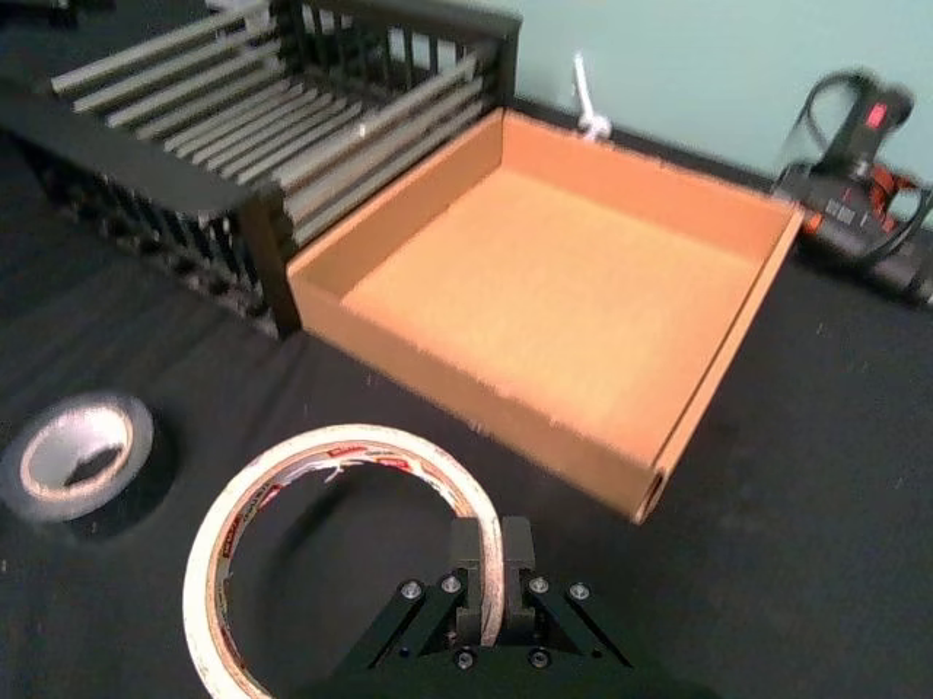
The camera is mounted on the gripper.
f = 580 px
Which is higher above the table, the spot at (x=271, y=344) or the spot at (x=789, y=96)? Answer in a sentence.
Of the spot at (x=271, y=344) and the spot at (x=789, y=96), the spot at (x=789, y=96) is higher.
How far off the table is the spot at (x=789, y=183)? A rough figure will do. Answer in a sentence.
Relative to the table, the height of the spot at (x=789, y=183) is 4 centimeters.
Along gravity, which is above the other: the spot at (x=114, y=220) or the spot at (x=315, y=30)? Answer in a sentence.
The one that's higher is the spot at (x=315, y=30).
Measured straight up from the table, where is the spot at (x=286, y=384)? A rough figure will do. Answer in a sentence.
The spot at (x=286, y=384) is 0 centimeters above the table.
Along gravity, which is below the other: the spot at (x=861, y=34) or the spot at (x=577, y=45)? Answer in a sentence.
Of the spot at (x=861, y=34) and the spot at (x=577, y=45), the spot at (x=577, y=45) is lower.
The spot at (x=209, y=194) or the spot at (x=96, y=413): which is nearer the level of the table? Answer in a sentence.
The one that's lower is the spot at (x=96, y=413).
